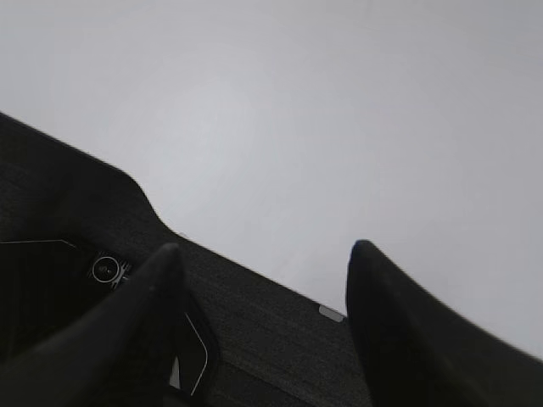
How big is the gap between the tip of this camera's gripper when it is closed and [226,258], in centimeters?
17.9

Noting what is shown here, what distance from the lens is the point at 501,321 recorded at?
293mm

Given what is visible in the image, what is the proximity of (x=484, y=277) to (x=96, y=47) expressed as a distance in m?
0.34

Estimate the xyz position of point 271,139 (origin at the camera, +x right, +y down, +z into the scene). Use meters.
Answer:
(-0.001, -0.036, 0.313)

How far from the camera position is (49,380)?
0.06 metres

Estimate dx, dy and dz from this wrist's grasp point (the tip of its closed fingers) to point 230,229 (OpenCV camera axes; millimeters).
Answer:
(-30, 4, 175)

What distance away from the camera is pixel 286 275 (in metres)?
0.29

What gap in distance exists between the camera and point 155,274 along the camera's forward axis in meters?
0.10

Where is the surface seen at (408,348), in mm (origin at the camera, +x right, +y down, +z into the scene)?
(25, 30, 78)

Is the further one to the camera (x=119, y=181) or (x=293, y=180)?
(x=119, y=181)

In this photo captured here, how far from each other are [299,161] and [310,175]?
0.01 m

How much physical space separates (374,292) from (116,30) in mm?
308

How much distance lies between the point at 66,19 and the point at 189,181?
16.2cm

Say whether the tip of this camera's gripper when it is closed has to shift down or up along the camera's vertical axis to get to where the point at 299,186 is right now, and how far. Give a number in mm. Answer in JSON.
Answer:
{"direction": "up", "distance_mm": 26}

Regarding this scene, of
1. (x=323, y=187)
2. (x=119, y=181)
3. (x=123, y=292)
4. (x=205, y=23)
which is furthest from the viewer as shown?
(x=119, y=181)

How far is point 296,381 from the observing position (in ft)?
3.04

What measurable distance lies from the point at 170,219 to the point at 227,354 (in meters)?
0.72

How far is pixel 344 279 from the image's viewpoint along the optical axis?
293 millimetres

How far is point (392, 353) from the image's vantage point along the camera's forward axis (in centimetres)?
8.7

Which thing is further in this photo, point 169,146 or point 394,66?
point 394,66

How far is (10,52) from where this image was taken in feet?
1.04

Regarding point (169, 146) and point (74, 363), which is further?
point (169, 146)

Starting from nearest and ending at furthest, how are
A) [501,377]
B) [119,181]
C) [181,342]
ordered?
[501,377] → [181,342] → [119,181]

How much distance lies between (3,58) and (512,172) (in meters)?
0.39

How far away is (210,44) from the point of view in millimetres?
328

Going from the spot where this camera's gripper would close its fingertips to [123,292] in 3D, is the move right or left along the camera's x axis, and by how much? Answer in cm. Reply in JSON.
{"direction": "left", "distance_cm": 3.1}

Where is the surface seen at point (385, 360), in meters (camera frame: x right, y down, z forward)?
(0.025, 0.038, 0.092)
